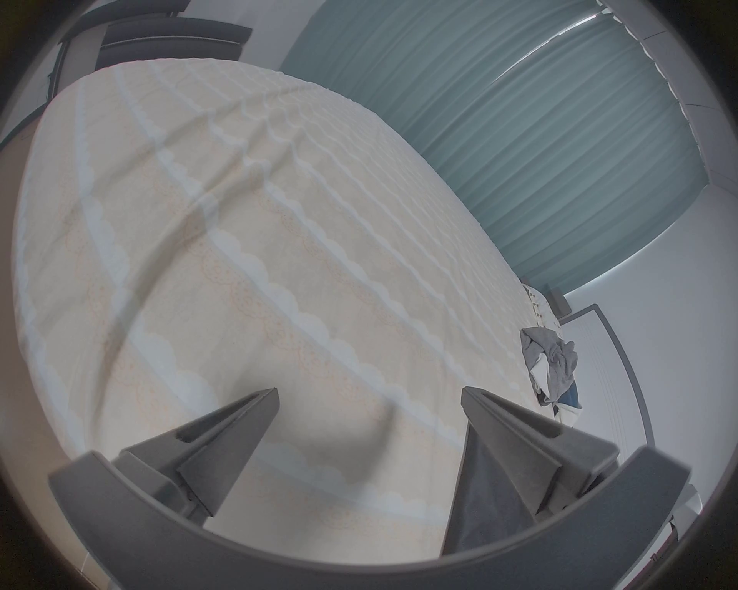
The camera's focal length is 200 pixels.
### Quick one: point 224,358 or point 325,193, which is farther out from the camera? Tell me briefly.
Farther: point 325,193

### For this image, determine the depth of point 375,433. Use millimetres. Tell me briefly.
Looks like 122 mm.

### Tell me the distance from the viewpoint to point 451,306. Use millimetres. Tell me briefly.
275 mm or so.

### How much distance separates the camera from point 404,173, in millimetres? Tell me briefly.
487 mm from the camera.

